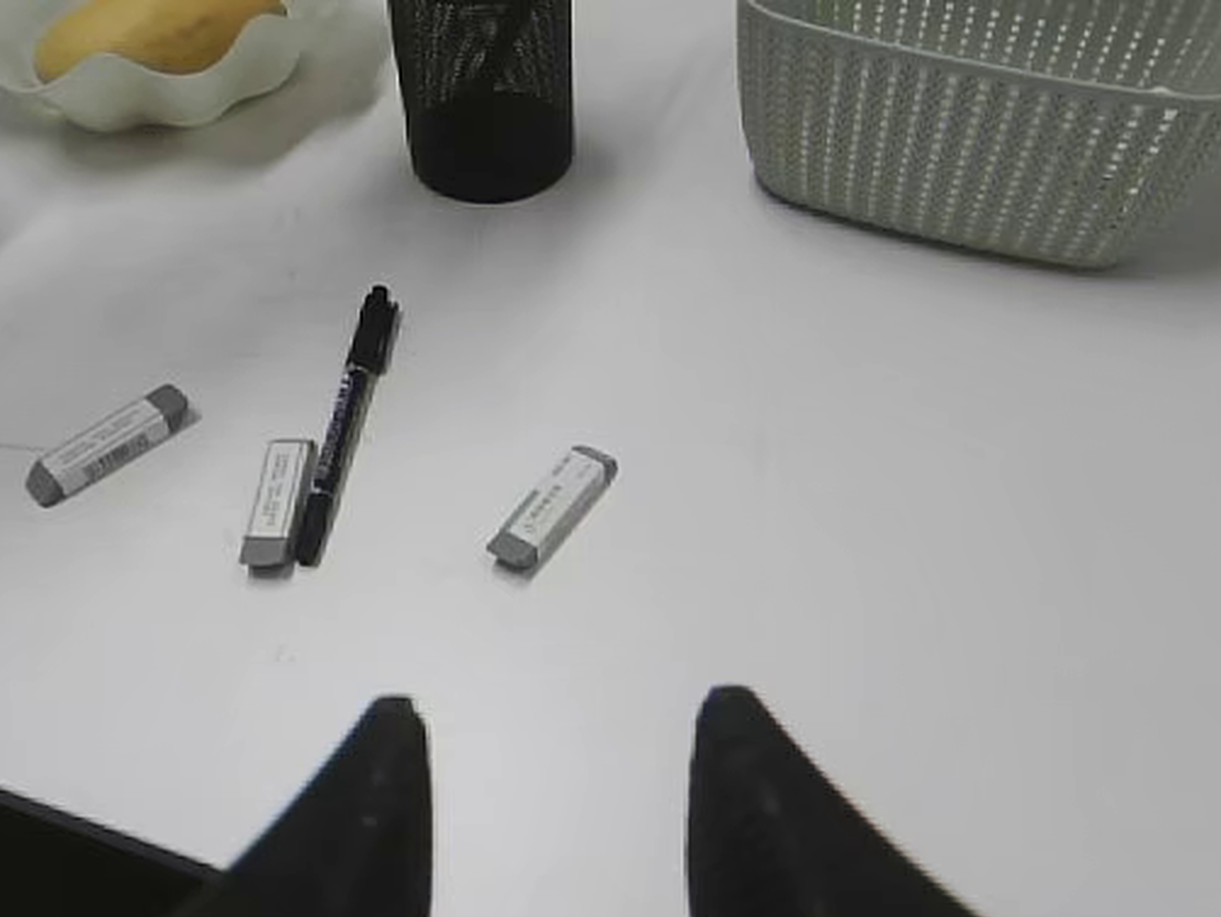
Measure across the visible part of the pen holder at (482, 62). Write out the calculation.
Real span ≈ 7.1 cm
Edge pixels: (404, 103), (569, 99)
Apparent span = √((569 − 404)² + (103 − 99)²) = 165 px
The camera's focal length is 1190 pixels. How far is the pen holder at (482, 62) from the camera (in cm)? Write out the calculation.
Depth = focal length × real span / apparent span = 1190 × 7.1 / 165 = 51.2 cm
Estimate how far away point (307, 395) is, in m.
0.461
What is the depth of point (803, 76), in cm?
46.6
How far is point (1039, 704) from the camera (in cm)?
36.9
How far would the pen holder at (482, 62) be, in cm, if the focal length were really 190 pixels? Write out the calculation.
Depth = focal length × real span / apparent span = 190 × 7.1 / 165 = 8.2 cm
